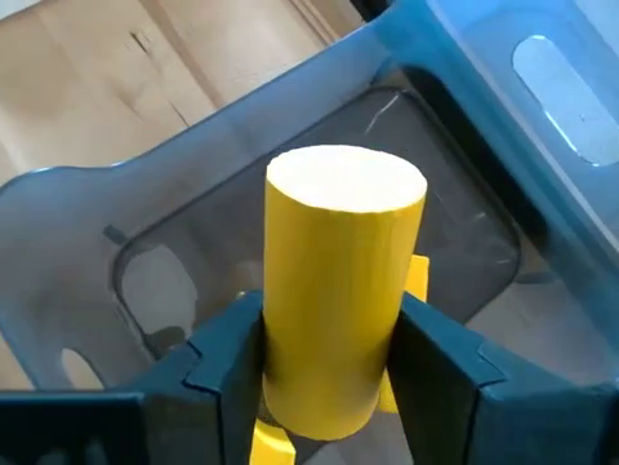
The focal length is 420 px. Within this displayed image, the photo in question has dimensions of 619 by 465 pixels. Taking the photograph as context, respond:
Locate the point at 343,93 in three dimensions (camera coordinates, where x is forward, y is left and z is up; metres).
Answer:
(0.205, -0.016, 0.068)

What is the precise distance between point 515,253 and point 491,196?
0.030m

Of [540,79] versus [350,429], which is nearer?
[350,429]

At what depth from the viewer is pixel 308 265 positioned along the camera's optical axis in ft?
0.247

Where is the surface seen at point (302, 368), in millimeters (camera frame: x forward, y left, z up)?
(86, 2, -28)

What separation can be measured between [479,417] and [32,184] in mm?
110

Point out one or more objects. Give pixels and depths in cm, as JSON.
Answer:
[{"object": "grey bin", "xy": [58, 233], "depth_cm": 12.2}, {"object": "yellow cylinder", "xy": [341, 291], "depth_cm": 7.6}]

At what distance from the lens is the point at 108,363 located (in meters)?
0.167

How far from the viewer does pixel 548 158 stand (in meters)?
0.185

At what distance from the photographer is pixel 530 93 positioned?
174 mm

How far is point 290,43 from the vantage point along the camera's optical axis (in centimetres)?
21.3

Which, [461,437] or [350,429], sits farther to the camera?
[350,429]

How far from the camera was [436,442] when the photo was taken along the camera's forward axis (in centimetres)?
7.5

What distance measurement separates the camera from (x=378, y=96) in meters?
0.214

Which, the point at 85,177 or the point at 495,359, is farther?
the point at 85,177

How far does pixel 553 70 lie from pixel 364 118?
8.1 cm

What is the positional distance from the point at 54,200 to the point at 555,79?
0.179m

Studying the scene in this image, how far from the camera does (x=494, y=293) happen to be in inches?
8.17
